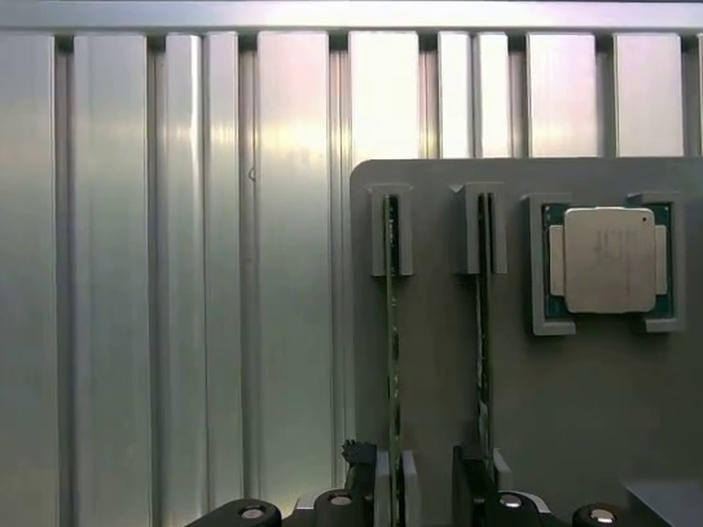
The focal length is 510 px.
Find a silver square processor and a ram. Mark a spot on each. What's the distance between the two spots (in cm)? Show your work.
Silver square processor: at (609, 258), depth ≈ 20.6 cm
Ram: at (394, 339), depth ≈ 20.1 cm
Offset in the image plane ≈ 9.3 cm
Depth offset = 20.6 - 20.1 = 0.5 cm
Total distance = √(offset in the image plane² + depth offset²) = √(9.3² + 0.5²) = 9.3 cm
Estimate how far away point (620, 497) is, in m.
0.22
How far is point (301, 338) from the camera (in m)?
0.22
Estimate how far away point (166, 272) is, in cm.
22.1
